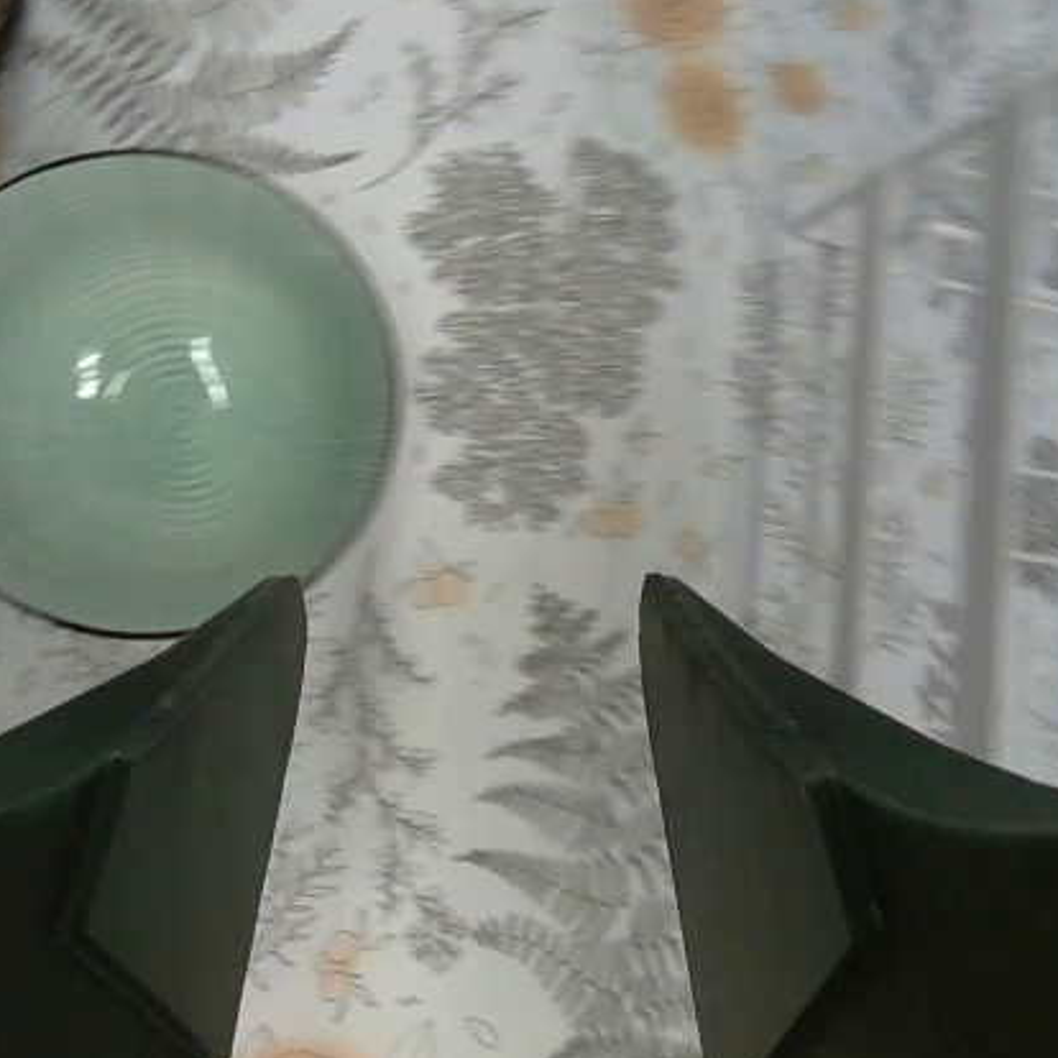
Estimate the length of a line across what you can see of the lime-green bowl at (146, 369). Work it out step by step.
Physical size ≈ 11.2 cm
Opposite edges: (141, 154), (141, 635)
Size in the image = 635 − 154 = 481 px
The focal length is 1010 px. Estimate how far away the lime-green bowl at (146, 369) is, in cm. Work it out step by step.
Depth = focal length × physical size / size in the image = 1010 × 11.2 / 481 = 23.5 cm
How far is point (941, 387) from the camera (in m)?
0.350
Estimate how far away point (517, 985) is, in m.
0.293
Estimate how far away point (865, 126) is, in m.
0.353
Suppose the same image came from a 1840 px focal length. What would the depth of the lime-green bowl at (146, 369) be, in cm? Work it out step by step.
Depth = focal length × physical size / size in the image = 1840 × 11.2 / 481 = 42.8 cm
